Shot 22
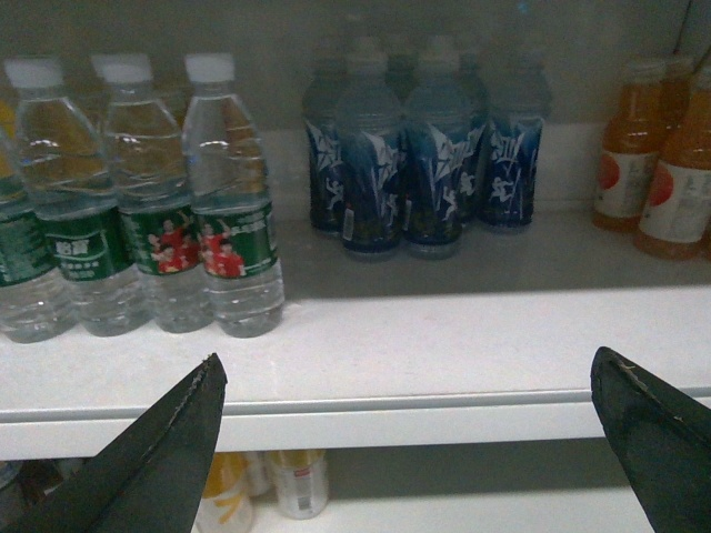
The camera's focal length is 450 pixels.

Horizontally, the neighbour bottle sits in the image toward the left.
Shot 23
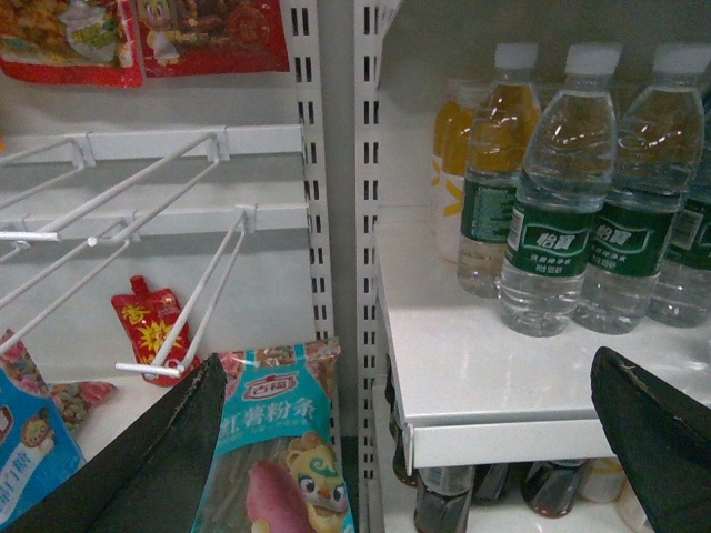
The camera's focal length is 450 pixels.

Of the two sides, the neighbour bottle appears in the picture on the right.
